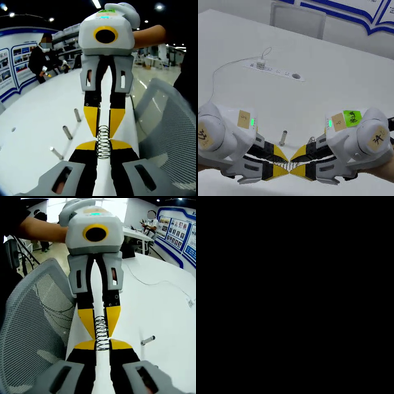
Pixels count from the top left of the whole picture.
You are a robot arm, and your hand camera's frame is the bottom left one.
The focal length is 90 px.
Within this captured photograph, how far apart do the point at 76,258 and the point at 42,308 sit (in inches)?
6.96

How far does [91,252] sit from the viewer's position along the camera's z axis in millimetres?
122

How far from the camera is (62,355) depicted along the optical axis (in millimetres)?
237

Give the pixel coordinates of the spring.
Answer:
[101,334]

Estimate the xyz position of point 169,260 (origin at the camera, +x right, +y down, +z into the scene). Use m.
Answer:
(2.472, -1.245, 2.276)

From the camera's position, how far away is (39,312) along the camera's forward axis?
0.684 ft

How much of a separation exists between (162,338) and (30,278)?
43.0 centimetres

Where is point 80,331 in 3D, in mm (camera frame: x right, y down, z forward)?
(-50, 99, 243)

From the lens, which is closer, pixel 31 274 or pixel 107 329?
pixel 107 329

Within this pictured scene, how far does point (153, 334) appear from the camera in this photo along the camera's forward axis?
0.778ft

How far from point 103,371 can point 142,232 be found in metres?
3.304

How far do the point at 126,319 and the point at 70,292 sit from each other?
0.209 meters

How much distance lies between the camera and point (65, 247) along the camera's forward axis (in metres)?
2.692

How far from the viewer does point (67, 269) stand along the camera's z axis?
5.938ft

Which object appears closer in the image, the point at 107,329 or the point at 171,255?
the point at 107,329

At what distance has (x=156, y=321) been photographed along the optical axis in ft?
0.875

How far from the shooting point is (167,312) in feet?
0.964

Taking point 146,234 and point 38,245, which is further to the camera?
point 38,245
